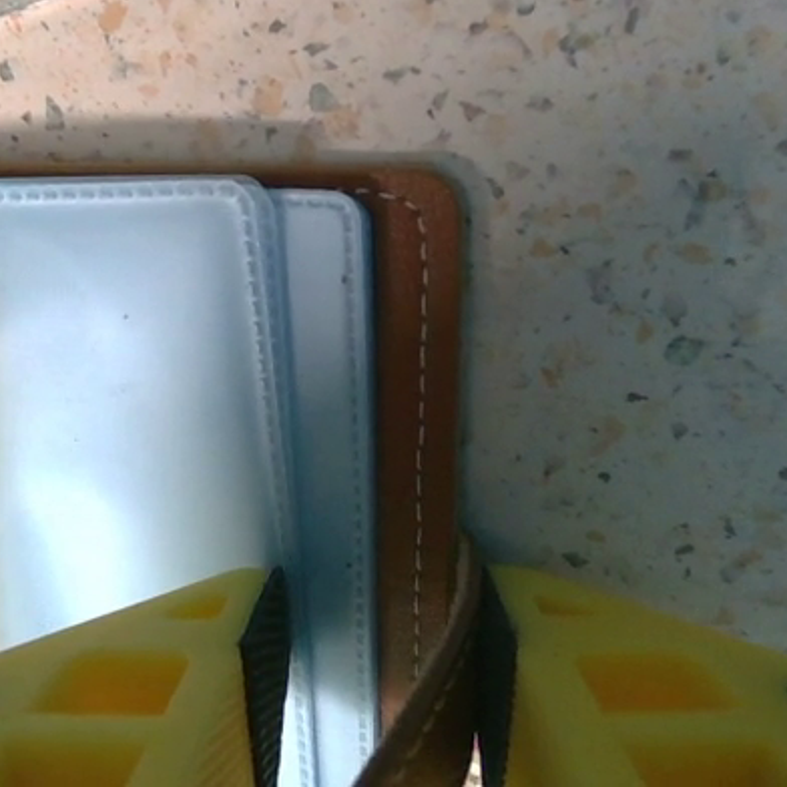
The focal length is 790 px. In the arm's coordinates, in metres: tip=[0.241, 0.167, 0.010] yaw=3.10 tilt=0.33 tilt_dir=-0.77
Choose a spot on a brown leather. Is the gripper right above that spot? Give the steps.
Brown leather: pixel (422, 426)
Spot straight below the gripper: (376, 605)
Offset right in the image: about 0.005 m
Offset up in the image: about 0.023 m
Image right, in the arm's axes = (cos(yaw), sin(yaw)) = (cos(3.10), sin(3.10)) = (-0.999, 0.042)
Image up, in the arm's axes = (-sin(yaw), cos(yaw)) = (-0.042, -0.999)
Move = offset right * image right + offset up * image up = 0.005 * (-0.999, 0.042) + 0.023 * (-0.042, -0.999) = (-0.006, -0.023) m
Goal = tip + move = (0.241, 0.167) + (-0.006, -0.023) = (0.235, 0.144) m
Length of the move = sqrt((-0.006)^2 + (-0.023)^2) = 0.024 m
Lined up (within 0.02 m)? 0.024 >= 0.02, so no
